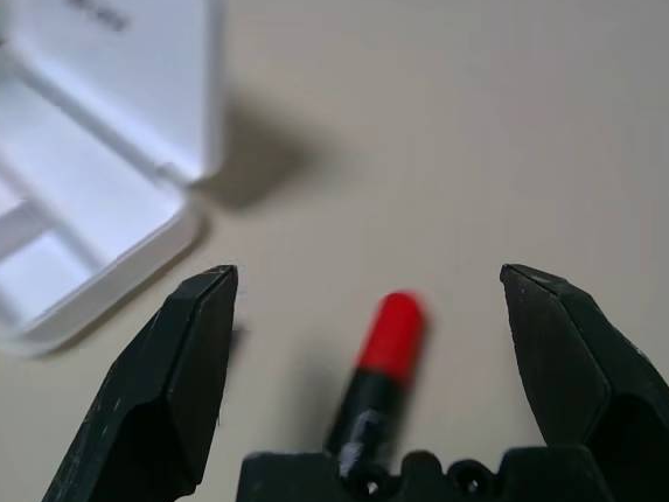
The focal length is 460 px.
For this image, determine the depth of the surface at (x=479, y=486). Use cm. 6.1 cm
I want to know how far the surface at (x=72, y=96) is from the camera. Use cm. 24.0 cm
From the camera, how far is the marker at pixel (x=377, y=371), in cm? 14.0 cm
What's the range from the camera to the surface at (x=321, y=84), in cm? 25.6 cm
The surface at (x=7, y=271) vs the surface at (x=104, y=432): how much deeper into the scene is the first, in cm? 11.7 cm
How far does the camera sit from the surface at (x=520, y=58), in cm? 25.8 cm
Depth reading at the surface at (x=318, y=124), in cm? 23.5 cm
